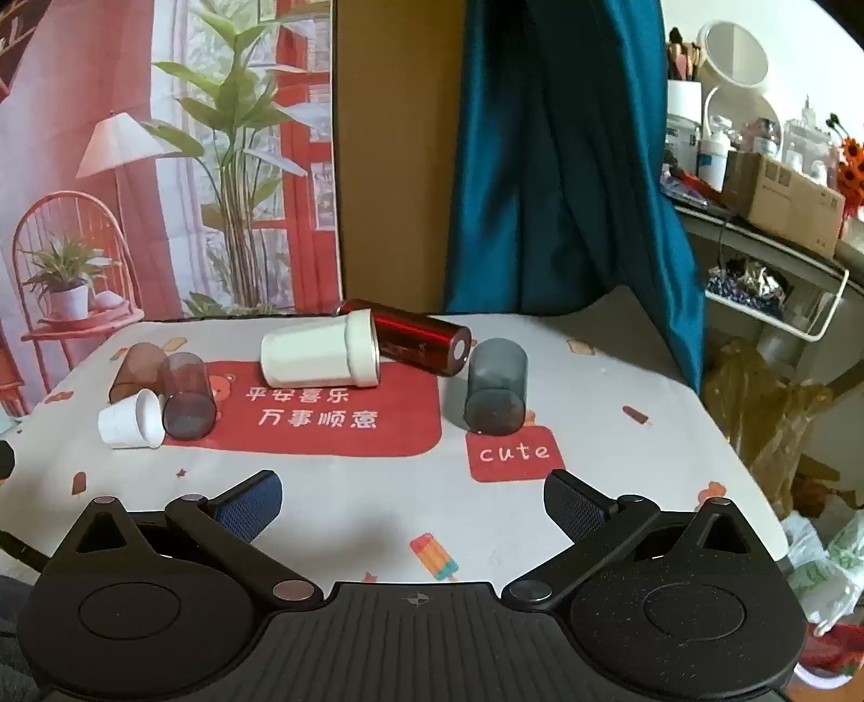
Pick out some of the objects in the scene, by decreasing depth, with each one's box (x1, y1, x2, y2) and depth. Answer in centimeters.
1. white cylindrical container: [698, 132, 731, 191]; 53.0 cm
2. white cylindrical container: [667, 80, 703, 125]; 52.9 cm
3. blue curtain: [446, 0, 704, 390]; 51.0 cm
4. white paper cup: [261, 309, 380, 388]; 43.6 cm
5. transparent brown cup: [109, 342, 167, 404]; 41.4 cm
6. transparent grey cup: [464, 338, 528, 436]; 38.4 cm
7. transparent brown cup: [159, 352, 217, 441]; 38.1 cm
8. white paper cup: [98, 389, 165, 449]; 34.5 cm

